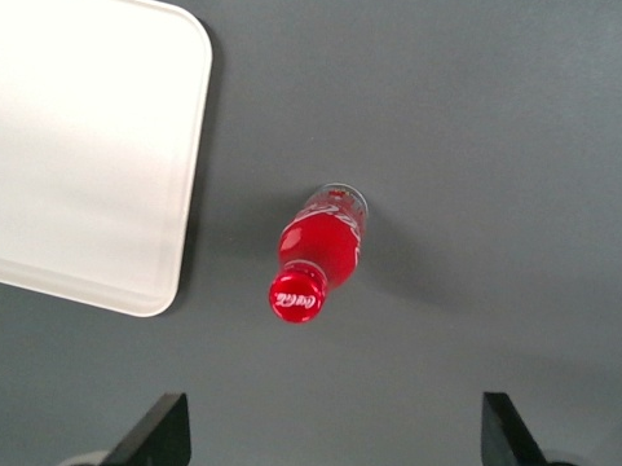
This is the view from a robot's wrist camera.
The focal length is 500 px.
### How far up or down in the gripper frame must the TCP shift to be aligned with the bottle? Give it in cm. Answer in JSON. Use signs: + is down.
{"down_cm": -2.5}

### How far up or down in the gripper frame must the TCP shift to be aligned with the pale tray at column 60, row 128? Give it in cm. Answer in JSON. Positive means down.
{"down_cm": -10.5}

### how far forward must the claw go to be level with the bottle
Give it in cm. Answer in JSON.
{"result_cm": 13.5}

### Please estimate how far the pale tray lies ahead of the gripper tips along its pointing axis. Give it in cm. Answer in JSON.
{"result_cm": 27.7}

